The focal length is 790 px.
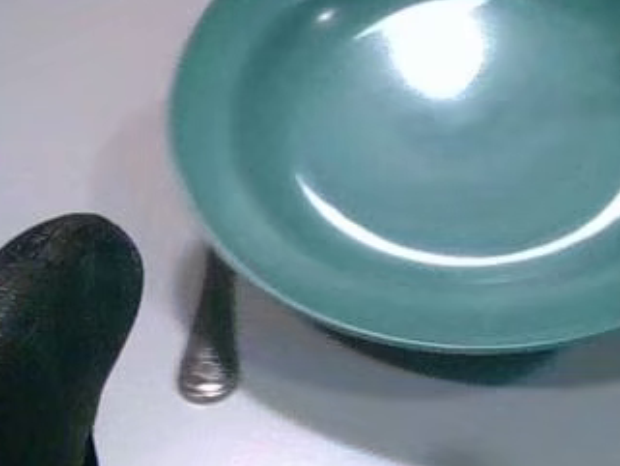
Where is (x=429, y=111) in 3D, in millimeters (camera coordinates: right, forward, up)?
(48, 315, 49)

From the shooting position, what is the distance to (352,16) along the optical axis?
0.336m

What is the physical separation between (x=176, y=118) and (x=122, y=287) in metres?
0.206

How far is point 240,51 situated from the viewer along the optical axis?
32.2 centimetres

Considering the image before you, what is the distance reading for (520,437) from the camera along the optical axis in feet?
0.827

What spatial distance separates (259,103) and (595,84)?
0.437 feet

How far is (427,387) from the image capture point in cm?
26.8

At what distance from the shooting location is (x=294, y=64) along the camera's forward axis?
32.9cm

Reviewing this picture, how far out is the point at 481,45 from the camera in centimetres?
32.1

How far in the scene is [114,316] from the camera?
9.5cm

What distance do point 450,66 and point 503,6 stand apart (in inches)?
1.37

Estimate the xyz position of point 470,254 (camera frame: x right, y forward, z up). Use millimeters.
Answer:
(58, 283, -8)

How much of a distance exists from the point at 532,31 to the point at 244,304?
0.160m

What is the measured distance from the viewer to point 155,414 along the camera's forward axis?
0.264m

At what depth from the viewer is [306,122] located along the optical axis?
0.320 m

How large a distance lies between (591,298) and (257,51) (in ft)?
0.543

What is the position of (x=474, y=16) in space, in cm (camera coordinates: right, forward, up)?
(6.9, 32.6, 9.1)
